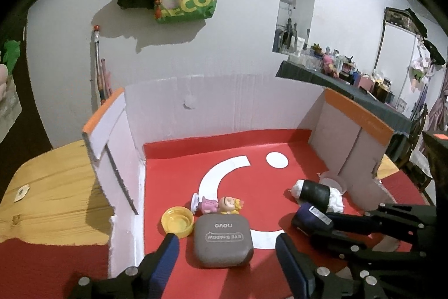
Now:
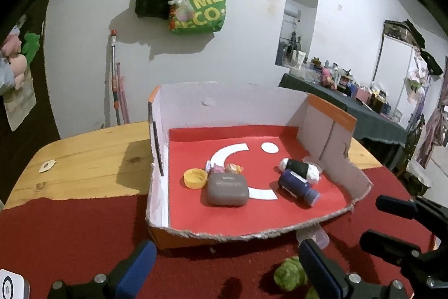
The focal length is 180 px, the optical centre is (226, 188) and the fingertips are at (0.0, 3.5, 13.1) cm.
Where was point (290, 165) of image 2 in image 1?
[307, 191]
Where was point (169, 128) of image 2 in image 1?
[143, 143]
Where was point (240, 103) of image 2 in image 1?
[236, 103]
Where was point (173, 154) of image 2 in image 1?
[151, 177]
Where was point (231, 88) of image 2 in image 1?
[223, 83]
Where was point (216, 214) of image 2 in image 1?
[208, 281]
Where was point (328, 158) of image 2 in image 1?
[350, 174]
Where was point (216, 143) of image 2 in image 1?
[208, 158]
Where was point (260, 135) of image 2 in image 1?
[264, 142]
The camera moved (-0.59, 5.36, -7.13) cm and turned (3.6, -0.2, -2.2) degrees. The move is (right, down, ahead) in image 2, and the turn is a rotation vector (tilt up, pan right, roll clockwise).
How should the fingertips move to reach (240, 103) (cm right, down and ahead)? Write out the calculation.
Same point in image 1: (236, 103)
Lens distortion: too large to triangulate
Estimated depth: about 28.9 cm
Right of the camera: about 2.4 cm
Down from the camera: about -14.9 cm
From the fingertips = (right, down, depth) - fingertips = (2.4, -14.9, 28.9) - (0.0, 3.5, 13.1) = (2.4, -18.4, 15.8) cm
Is that point where the fingertips would close? no
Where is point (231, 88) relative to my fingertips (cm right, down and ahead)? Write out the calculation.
Same point in image 1: (223, 83)
Lens distortion: too large to triangulate
Estimated depth: about 26.8 cm
Right of the camera: about 0.8 cm
Down from the camera: about -16.8 cm
From the fingertips = (right, down, depth) - fingertips = (0.8, -16.8, 26.8) - (0.0, 3.5, 13.1) = (0.8, -20.3, 13.7) cm
Is that point where the fingertips would close? no
